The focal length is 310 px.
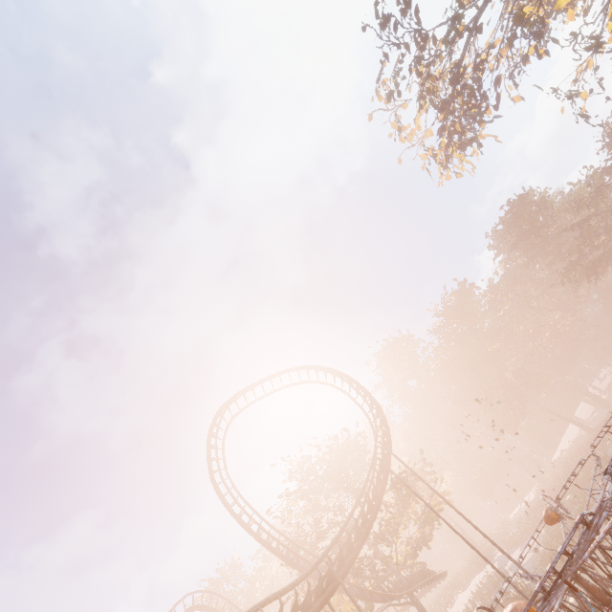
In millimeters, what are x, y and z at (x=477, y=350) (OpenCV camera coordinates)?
(34357, 8900, 61250)

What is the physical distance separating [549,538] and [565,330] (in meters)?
55.4

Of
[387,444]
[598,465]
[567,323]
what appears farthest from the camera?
[567,323]

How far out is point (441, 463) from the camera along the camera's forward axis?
5584cm

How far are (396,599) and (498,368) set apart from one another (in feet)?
152

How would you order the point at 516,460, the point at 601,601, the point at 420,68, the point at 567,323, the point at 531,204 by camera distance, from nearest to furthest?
the point at 601,601 → the point at 420,68 → the point at 531,204 → the point at 516,460 → the point at 567,323

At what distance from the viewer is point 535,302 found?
206ft

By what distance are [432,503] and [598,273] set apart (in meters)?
40.4

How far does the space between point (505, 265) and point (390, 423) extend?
45.9 m

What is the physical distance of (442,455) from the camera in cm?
5606

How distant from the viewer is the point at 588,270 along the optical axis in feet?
148

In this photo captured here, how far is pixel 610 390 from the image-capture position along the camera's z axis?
6975 cm

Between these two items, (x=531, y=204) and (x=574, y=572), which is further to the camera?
(x=531, y=204)

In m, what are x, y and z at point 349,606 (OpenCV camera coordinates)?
(3.09, 21.36, 21.73)

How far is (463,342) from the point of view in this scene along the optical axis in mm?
66875

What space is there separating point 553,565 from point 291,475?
34.0 meters

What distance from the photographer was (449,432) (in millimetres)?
61719

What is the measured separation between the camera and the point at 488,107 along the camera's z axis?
25234 mm

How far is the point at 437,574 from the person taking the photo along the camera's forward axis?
28328 mm

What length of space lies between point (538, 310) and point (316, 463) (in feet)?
191

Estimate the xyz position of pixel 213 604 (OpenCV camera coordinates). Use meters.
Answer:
(-17.26, 55.88, 57.22)

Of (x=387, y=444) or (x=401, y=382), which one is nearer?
(x=387, y=444)

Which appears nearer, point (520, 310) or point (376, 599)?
point (376, 599)
